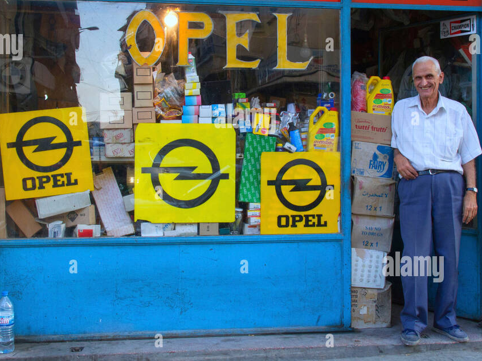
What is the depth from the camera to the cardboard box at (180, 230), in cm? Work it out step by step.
Edge pixels: (163, 229), (197, 229)
True size across the line of sight: about 28.0 cm
Size in pixels = 197 - 163 = 34 px
Focal length: about 550 px
Depth = focal length * true size / size in pixels = 550 * 28.0 / 34 = 452.9 cm
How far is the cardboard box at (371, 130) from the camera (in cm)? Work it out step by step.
Edge pixels: (351, 128), (391, 128)
True size across the line of sight: about 34.4 cm
Size in pixels = 391 - 351 = 40 px
Depth = focal length * true size / size in pixels = 550 * 34.4 / 40 = 473.0 cm
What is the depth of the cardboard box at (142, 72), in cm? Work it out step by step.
Edge pixels: (143, 65), (143, 84)
True size across the line of sight: about 15.2 cm
Size in pixels = 84 - 65 = 19 px
Depth = focal length * true size / size in pixels = 550 * 15.2 / 19 = 440.0 cm
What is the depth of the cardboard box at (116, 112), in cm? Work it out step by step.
Edge pixels: (116, 92), (116, 128)
True size across the line of sight: about 29.2 cm
Size in pixels = 128 - 92 = 36 px
Depth = focal length * true size / size in pixels = 550 * 29.2 / 36 = 446.1 cm
